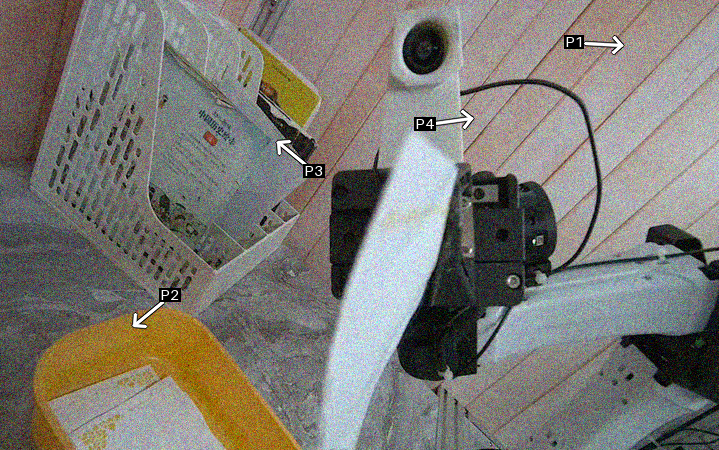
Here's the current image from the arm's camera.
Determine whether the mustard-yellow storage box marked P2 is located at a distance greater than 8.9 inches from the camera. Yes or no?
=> Yes
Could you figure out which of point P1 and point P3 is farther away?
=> Point P1, by depth.
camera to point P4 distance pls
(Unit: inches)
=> Point P4 sits about 26.9 inches away.
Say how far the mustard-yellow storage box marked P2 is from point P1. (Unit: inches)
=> Straight line: 30.1 inches.
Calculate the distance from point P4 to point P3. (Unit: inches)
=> Around 14.5 inches, point to point.
